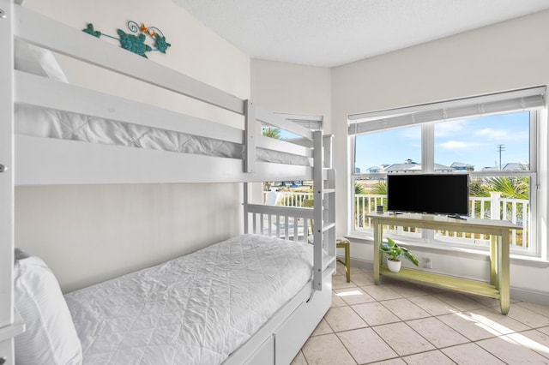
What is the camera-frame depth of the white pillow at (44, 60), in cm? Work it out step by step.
Edges: (14, 60), (65, 74)
Physical size across the line of sight ≈ 14.1 cm
Apparent size = √((65 − 14)² + (74 − 60)²) = 53 px
Focal length ≈ 240 px
Distance = focal length × physical size / apparent size = 240 × 14.1 / 53 = 63.8 cm
